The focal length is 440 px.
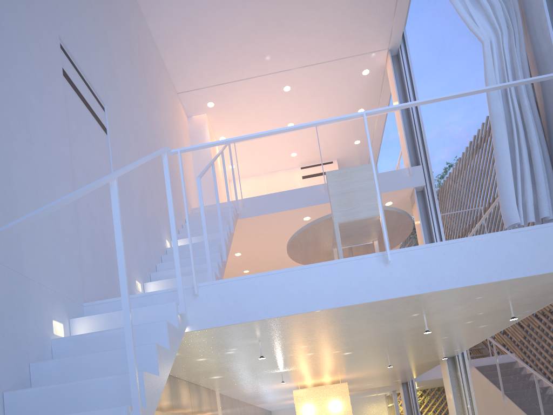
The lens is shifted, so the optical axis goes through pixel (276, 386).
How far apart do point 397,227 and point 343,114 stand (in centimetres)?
280

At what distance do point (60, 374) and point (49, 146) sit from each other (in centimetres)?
86

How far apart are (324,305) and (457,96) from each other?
841 mm

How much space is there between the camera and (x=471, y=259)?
1.47m

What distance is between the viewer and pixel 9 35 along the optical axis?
1379 millimetres

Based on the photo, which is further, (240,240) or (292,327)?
(240,240)

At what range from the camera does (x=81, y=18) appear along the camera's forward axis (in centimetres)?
195

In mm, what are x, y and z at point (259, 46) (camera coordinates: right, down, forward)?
(-128, -2557, 3343)

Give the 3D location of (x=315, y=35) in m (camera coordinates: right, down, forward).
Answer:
(0.29, -2.62, 3.32)

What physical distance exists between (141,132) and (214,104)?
5.41 feet

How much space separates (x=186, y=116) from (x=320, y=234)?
2677 mm

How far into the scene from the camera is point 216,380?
112 inches

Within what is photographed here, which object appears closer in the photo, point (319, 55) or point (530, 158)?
point (530, 158)

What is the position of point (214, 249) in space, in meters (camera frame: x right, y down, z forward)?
(-0.36, -0.78, 2.55)

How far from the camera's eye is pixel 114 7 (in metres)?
2.42

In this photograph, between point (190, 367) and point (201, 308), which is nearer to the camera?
point (201, 308)

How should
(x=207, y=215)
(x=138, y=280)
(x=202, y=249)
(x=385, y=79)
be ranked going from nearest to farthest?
1. (x=138, y=280)
2. (x=202, y=249)
3. (x=207, y=215)
4. (x=385, y=79)

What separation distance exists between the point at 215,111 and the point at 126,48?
1544mm

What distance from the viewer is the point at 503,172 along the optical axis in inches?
62.2

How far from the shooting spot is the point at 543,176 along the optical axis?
5.10 ft

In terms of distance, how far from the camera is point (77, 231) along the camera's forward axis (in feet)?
5.38

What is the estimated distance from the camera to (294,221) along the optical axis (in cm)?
369

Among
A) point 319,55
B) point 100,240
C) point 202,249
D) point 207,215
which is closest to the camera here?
point 100,240
